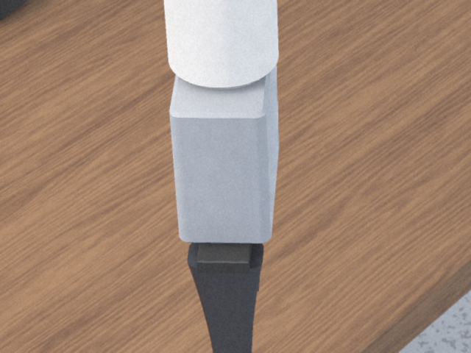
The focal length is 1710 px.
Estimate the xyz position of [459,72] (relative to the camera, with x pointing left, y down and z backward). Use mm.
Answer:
(-141, -66, -1075)

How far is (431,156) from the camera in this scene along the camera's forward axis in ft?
3.311

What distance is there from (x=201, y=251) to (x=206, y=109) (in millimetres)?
61

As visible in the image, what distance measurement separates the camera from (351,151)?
1011 millimetres

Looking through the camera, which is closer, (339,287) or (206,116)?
(206,116)

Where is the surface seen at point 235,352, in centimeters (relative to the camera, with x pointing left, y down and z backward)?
(0.0, 7.1, -68.9)

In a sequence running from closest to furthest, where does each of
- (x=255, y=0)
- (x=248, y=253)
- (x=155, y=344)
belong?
(x=255, y=0) → (x=248, y=253) → (x=155, y=344)

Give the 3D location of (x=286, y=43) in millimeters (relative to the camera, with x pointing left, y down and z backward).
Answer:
(-33, -86, -1098)

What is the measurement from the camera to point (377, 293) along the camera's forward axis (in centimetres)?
91.7

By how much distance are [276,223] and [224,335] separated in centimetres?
28.3

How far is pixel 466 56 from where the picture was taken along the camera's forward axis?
1.088 metres

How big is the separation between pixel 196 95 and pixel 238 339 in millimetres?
112

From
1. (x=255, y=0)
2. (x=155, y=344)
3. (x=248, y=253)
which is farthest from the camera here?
(x=155, y=344)

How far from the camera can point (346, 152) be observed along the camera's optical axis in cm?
101.1

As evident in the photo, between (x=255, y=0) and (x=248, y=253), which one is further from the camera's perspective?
(x=248, y=253)

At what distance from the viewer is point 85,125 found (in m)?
1.028

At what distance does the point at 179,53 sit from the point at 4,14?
0.506 m

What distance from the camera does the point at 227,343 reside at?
68.5cm

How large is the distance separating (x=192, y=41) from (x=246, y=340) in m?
0.135

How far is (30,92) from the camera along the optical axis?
1.054 m

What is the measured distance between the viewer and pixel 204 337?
2.919ft

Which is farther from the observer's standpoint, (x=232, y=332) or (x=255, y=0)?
(x=232, y=332)
